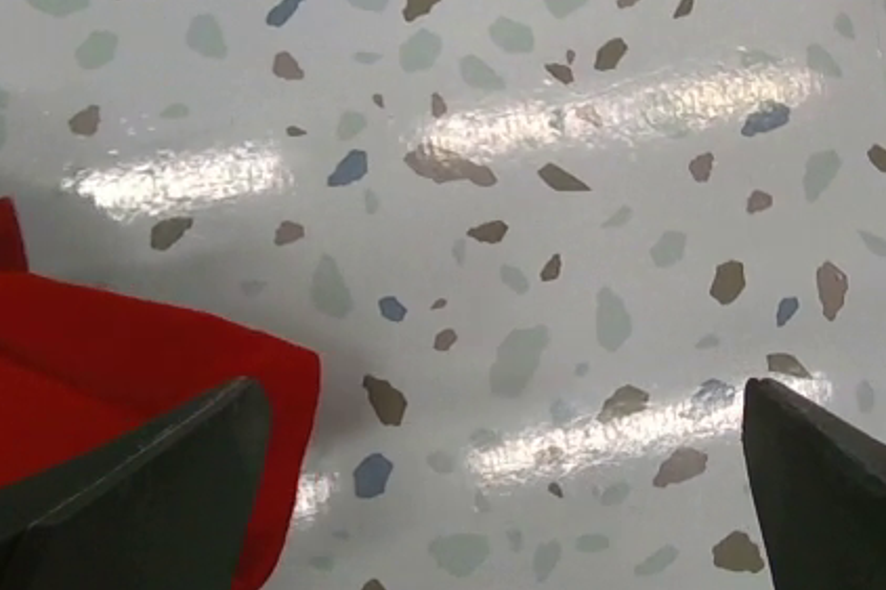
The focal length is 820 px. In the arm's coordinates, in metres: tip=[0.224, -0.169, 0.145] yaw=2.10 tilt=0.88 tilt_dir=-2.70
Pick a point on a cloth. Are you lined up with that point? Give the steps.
Cloth: at (3, 370)
Where the gripper would land if lowered straight down: (474, 345)
Offset right in the image ≈ -0.105 m
Offset up in the image ≈ 0.001 m
Image right, in the arm's axes = (cos(yaw), sin(yaw)) = (cos(2.10), sin(2.10)) = (-0.505, 0.863)
Image up, in the arm's axes = (-sin(yaw), cos(yaw)) = (-0.863, -0.505)
Move = offset right · image right + offset up · image up = -0.105 · (-0.505, 0.863) + 0.001 · (-0.863, -0.505) = (0.052, -0.091) m
New position = tip + move = (0.224, -0.169) + (0.052, -0.091) = (0.276, -0.260) m
Length of the move = √(0.052² + (-0.091)²) = 0.105 m
Lined up (within 0.02 m)? 0.105 ≥ 0.02, so no
